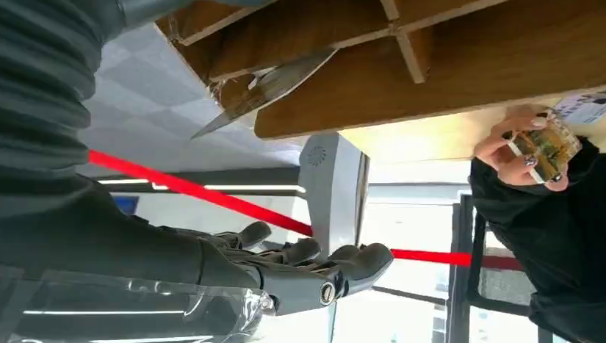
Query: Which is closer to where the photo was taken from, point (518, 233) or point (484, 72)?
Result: point (484, 72)
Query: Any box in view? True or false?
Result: True.
